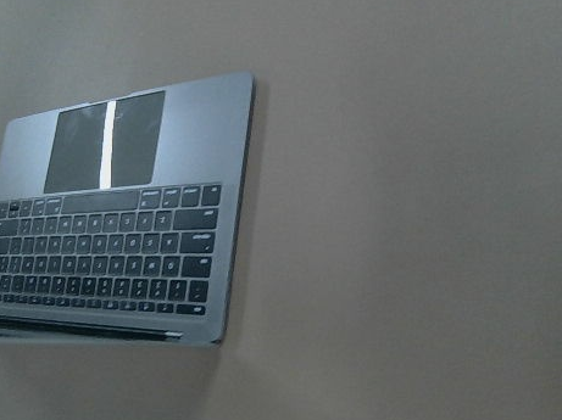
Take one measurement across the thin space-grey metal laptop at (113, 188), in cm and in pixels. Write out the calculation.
Physical size ≈ 21.4 cm
Opposite edges: (96, 335), (125, 95)
Size in pixels = √((125 - 96)² + (335 - 95)²) = 242 px
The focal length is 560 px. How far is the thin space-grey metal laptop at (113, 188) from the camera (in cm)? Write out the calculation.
Depth = focal length × physical size / size in pixels = 560 × 21.4 / 242 = 49.5 cm
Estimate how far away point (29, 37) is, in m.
0.629
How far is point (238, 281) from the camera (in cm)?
40.6
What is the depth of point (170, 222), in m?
0.442
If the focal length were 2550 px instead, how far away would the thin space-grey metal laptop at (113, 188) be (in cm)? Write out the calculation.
Depth = focal length × physical size / size in pixels = 2550 × 21.4 / 242 = 225.5 cm
